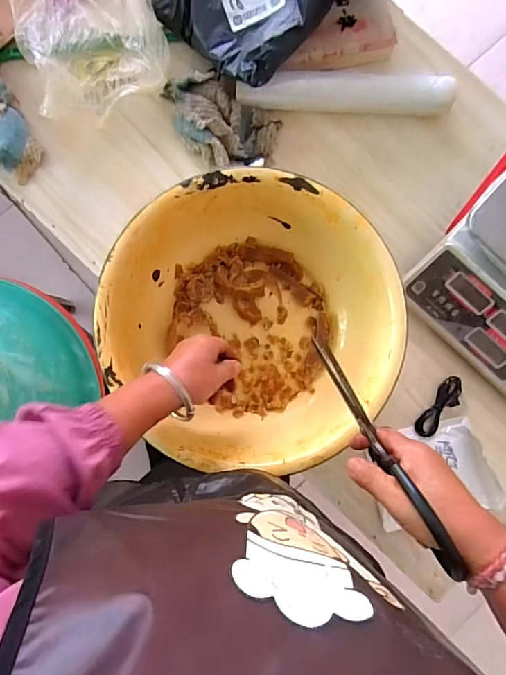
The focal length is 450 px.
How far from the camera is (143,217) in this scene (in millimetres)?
512

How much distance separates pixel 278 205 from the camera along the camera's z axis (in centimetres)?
56.2

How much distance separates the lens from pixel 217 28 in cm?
58.5

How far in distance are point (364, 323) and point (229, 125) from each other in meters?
0.324

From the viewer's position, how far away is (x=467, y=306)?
0.578m

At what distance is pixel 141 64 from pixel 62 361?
1.408 ft

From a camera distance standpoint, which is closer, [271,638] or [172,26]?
[271,638]

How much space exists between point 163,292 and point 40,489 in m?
0.334

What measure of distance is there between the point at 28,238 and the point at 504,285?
1276 mm

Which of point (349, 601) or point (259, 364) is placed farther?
point (259, 364)

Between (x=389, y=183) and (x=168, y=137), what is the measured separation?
0.324 m

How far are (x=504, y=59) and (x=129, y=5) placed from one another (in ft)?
4.385

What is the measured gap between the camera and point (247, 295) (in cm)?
59.0

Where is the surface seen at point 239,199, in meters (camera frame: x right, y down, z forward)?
(-0.017, -0.171, 0.552)

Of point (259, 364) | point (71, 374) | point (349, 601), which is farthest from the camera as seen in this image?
point (71, 374)

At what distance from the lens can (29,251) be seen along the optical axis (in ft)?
4.372

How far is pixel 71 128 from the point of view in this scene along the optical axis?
62.8 cm

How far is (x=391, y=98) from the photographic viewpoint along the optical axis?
2.043ft

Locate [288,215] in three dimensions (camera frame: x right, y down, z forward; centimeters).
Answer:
(4.5, -15.8, 58.0)

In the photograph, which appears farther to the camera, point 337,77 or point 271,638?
point 337,77

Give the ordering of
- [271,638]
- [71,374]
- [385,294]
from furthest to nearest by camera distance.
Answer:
[71,374] > [385,294] > [271,638]

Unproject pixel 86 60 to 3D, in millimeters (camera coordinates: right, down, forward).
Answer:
(-232, -388, 625)

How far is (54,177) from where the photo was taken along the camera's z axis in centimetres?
63.2
